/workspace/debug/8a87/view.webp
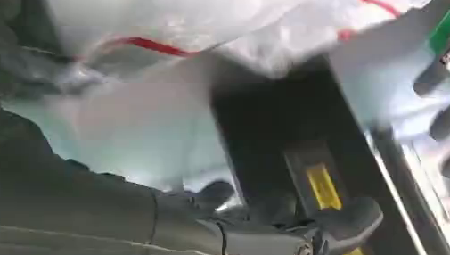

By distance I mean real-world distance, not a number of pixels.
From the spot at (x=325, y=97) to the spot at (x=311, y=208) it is 11.5 cm.
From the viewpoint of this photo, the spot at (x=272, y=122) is 37.6 cm away.
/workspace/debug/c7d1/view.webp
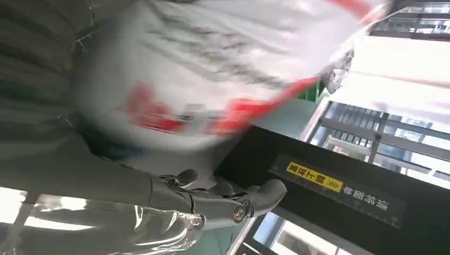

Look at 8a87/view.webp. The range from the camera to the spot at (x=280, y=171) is 35.3 cm.
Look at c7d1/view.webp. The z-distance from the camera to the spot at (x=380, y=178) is 32.8 cm.
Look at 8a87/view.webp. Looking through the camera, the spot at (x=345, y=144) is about 35.8 cm away.
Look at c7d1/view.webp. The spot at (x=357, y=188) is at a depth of 32.7 cm.
